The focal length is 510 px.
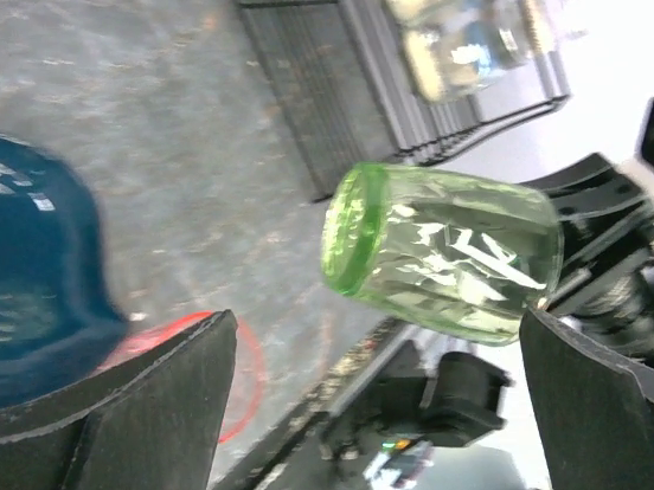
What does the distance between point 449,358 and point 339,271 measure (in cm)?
33.9

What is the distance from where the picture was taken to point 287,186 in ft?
1.802

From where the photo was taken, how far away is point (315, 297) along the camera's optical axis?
0.549 metres

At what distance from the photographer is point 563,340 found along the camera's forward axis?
108 millimetres

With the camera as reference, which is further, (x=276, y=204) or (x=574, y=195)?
(x=276, y=204)

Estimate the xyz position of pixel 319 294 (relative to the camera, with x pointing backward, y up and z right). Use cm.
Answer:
(-55.4, -5.3, -0.7)

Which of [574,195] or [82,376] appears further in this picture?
[82,376]

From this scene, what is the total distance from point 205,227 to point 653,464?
424 millimetres

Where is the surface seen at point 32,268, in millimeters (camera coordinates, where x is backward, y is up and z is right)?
(-347, -15, -187)

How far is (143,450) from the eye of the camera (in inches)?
3.65

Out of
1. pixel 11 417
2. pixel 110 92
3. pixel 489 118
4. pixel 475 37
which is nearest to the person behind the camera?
pixel 11 417

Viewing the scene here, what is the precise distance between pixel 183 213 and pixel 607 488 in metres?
0.407

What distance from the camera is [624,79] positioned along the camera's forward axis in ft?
1.927

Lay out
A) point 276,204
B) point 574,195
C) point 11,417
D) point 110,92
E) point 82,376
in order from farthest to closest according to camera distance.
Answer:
point 276,204 → point 110,92 → point 82,376 → point 574,195 → point 11,417

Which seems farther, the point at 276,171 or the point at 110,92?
the point at 276,171

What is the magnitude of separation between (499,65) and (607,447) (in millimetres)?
427

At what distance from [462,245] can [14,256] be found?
0.926ft

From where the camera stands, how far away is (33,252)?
0.349 m

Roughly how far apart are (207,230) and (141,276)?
0.075 meters

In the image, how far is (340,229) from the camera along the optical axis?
223 mm

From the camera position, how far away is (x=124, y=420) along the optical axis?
0.087 metres

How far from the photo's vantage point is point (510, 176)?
712 millimetres

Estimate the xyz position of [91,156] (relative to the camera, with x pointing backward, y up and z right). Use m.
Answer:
(-0.401, 0.065, -0.173)
